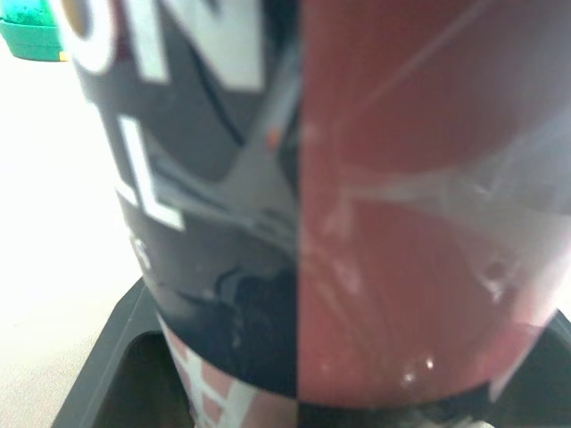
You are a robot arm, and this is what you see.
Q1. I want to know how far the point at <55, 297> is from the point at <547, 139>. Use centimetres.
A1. That's roughly 13.0 cm.

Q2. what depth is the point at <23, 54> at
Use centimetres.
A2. Around 30.6 cm.

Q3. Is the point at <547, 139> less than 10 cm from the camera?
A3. yes

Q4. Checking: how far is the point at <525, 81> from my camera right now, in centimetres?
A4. Somewhere near 4.3 cm.

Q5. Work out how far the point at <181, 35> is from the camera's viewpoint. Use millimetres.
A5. About 42 mm.

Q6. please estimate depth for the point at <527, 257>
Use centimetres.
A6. Maybe 5.4 cm.

